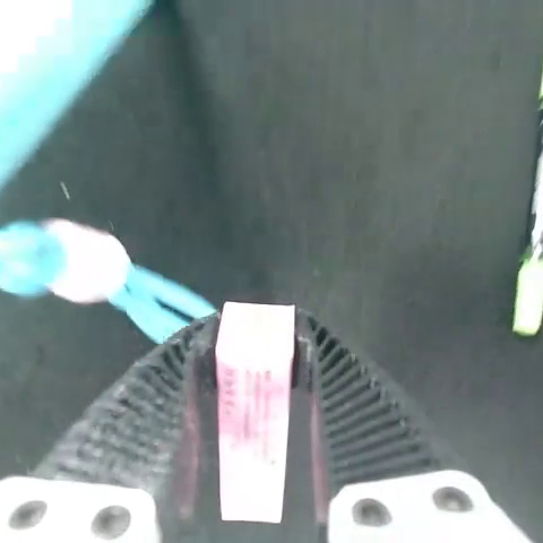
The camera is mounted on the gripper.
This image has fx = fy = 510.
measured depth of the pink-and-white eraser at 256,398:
12cm
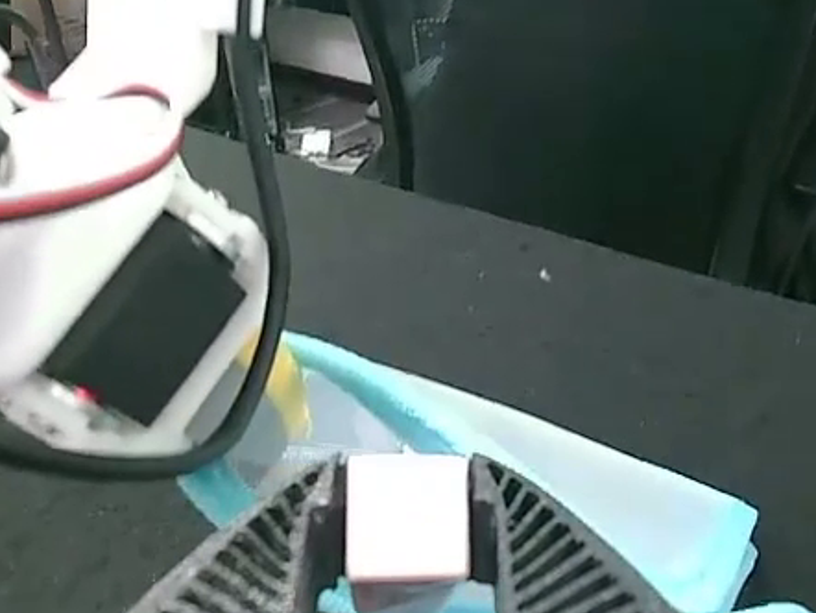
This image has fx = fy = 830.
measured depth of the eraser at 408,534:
12cm
